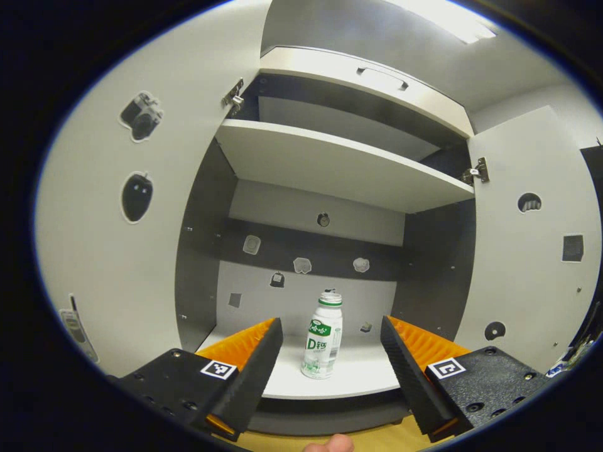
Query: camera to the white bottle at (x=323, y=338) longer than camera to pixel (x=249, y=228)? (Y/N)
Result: N
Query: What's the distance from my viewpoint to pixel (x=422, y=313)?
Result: 37.0 cm
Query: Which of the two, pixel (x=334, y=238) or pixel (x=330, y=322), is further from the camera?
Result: pixel (x=334, y=238)
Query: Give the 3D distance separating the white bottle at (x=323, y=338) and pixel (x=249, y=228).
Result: 32.5 cm
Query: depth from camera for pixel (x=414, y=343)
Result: 8.8 cm
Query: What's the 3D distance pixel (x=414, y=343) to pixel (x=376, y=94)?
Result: 41.1 cm
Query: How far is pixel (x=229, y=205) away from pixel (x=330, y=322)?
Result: 36.7 cm
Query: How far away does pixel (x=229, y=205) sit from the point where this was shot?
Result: 46.8 cm
